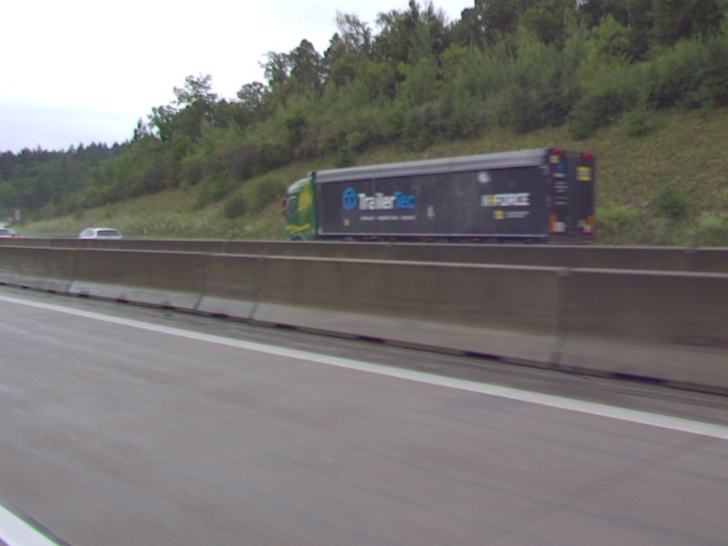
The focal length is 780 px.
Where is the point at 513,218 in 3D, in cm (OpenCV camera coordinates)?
(510, -182, 2637)

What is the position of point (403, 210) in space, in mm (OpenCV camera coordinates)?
(1600, -2411, 31183)

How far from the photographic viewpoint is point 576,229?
24341 millimetres

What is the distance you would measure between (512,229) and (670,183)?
40.3 ft

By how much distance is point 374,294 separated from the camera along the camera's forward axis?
34.0 ft

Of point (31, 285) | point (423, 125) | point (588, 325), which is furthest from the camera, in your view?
point (423, 125)

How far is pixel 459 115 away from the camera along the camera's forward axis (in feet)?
178

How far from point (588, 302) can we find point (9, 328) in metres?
9.10

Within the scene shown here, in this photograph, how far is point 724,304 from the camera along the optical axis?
21.4 ft

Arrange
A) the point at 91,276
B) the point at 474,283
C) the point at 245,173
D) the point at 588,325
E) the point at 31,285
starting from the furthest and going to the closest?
the point at 245,173
the point at 31,285
the point at 91,276
the point at 474,283
the point at 588,325

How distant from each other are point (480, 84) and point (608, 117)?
85.7ft

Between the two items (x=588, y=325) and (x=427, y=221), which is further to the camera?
(x=427, y=221)

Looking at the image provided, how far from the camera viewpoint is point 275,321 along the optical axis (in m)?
12.0

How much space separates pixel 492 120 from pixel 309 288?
4523 centimetres

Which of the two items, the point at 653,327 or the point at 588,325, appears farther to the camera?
the point at 588,325

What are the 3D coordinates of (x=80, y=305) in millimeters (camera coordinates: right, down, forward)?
(-5466, 583, 16761)

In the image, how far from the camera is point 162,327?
12563 millimetres

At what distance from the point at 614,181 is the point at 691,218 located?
944 centimetres

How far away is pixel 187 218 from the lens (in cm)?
7727

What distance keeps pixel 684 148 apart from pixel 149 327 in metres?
31.0

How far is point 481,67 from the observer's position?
239 feet

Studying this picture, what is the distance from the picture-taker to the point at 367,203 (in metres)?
33.1

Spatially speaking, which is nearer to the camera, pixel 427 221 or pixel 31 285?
pixel 31 285
